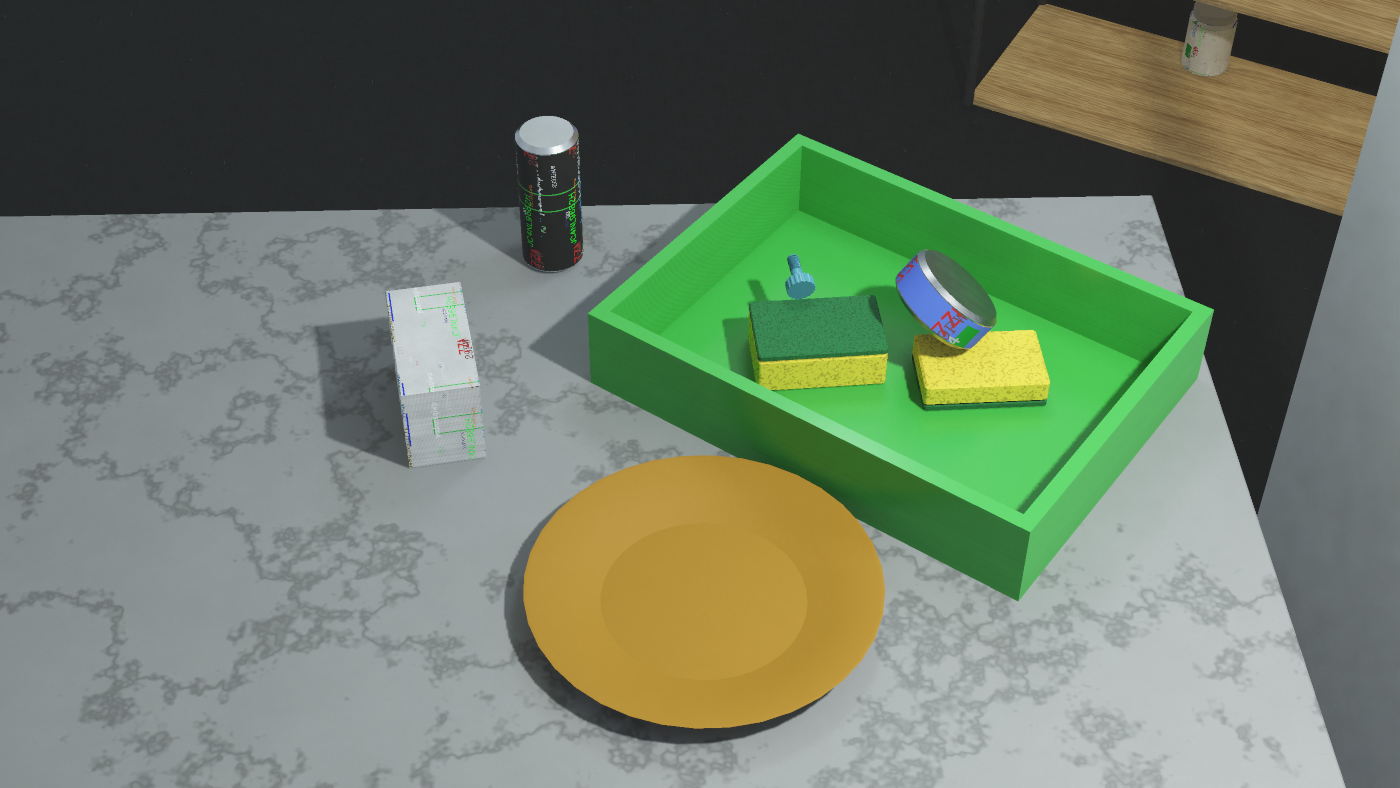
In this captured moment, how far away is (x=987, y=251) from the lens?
5.636ft

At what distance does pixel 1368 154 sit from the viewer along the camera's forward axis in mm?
1824

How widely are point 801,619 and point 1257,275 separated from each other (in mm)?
1620

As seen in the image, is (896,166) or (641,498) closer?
(641,498)

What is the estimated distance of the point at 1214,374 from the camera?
2738 mm

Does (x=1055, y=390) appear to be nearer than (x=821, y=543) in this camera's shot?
No

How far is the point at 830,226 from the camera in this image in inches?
71.34

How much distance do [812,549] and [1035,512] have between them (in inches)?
6.74

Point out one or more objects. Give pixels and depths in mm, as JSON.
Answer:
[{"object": "plate", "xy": [704, 591], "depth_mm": 1496}, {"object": "can", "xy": [549, 193], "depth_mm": 1703}]

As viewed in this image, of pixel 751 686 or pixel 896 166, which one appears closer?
pixel 751 686

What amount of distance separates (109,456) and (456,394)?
288 mm

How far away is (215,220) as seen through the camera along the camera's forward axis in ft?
5.960

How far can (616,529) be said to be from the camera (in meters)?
1.534

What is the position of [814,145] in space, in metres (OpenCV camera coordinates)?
(0.100, -0.218, 1.779)

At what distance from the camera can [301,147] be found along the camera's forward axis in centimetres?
309.4

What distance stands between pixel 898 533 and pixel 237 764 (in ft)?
1.676

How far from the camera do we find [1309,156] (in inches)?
121.28

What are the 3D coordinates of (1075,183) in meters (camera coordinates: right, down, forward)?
(0.563, -0.315, 3.043)
